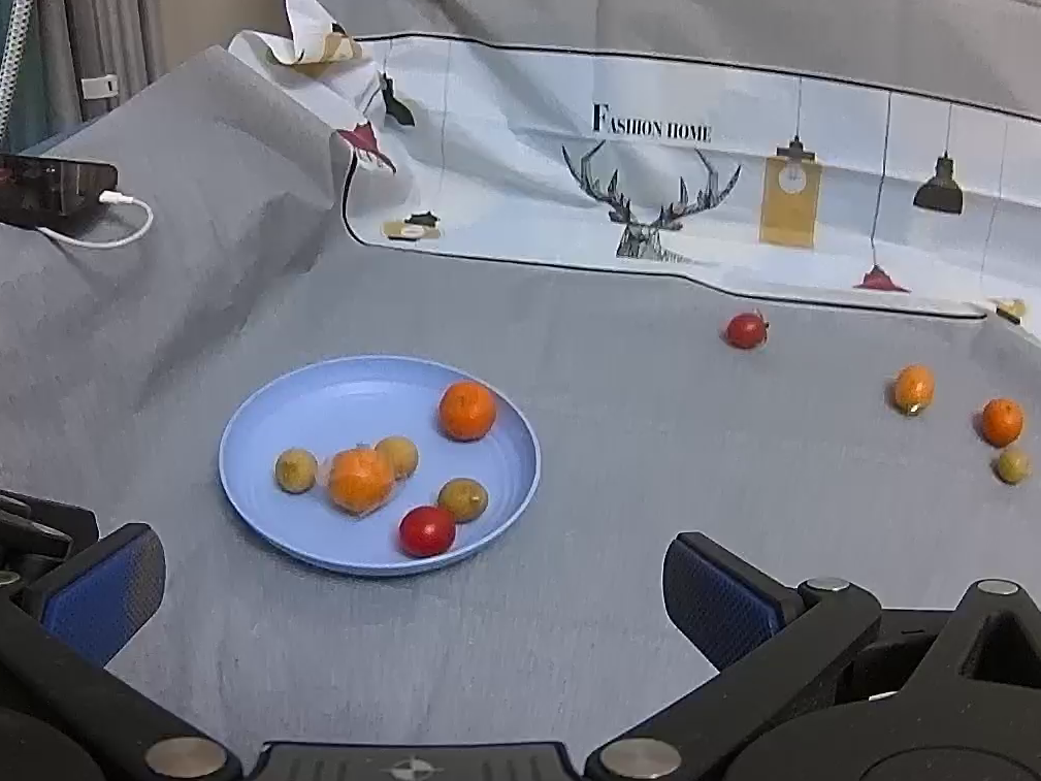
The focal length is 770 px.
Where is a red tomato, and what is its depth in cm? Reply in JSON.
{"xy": [430, 528], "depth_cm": 41.7}
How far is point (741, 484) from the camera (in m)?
0.476
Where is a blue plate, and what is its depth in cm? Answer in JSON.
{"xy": [327, 408], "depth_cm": 52.8}
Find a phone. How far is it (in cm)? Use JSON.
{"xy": [11, 189], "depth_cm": 45.4}
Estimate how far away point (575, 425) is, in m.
0.532
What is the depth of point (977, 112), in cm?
60.0
